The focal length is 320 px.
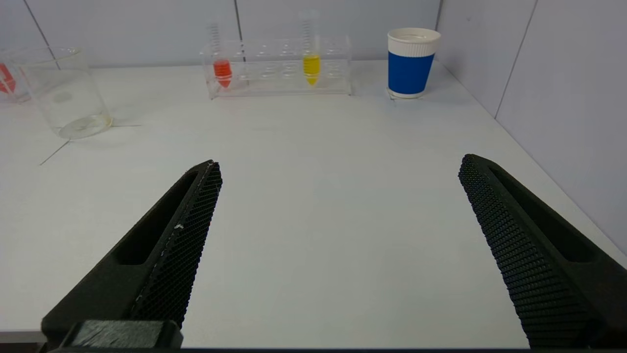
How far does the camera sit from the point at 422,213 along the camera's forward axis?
0.31 meters

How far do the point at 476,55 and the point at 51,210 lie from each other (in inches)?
23.49

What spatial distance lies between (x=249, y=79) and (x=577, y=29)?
0.45 meters

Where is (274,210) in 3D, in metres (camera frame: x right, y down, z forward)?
(-0.041, 0.029, 0.315)

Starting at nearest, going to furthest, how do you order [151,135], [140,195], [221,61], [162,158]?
[140,195]
[162,158]
[151,135]
[221,61]

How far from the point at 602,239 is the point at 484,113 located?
9.58 inches

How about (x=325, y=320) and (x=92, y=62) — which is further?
(x=92, y=62)

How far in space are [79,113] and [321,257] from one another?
0.39m

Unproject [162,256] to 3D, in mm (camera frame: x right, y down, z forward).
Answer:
(-38, 19, 79)

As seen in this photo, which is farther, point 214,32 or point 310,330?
point 214,32

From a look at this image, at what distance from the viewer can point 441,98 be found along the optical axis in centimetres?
50.8

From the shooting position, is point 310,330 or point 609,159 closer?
point 310,330

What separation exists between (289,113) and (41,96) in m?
0.31

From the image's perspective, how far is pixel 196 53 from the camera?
668mm

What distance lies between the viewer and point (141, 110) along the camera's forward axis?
50.5cm

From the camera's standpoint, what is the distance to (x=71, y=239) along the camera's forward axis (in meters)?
0.29

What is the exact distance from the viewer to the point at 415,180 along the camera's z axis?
13.66 inches

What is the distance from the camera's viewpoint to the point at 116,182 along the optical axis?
1.176 ft

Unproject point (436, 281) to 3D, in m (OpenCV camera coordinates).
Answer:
(0.093, 0.078, 0.247)

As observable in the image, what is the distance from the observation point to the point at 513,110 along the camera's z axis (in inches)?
16.07

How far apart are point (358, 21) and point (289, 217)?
0.49 m

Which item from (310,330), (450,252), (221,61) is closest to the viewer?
(310,330)

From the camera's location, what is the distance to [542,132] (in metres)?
0.36
